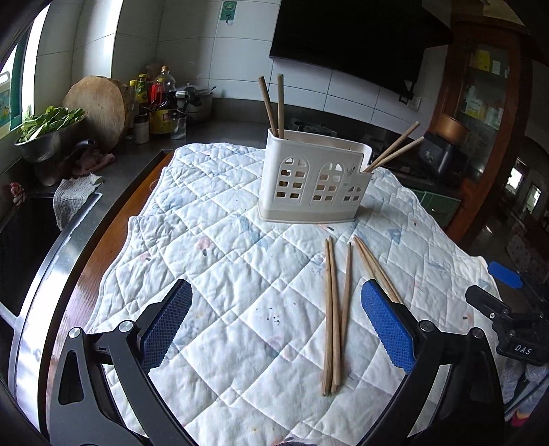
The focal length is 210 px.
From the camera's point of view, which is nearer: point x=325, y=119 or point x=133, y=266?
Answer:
point x=133, y=266
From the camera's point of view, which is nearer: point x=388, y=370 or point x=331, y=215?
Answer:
point x=388, y=370
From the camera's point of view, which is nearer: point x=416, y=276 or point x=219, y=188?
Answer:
point x=416, y=276
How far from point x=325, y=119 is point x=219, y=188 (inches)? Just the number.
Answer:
36.8
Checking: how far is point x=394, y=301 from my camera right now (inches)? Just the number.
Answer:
9.9
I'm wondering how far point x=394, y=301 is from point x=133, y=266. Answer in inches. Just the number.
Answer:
14.4
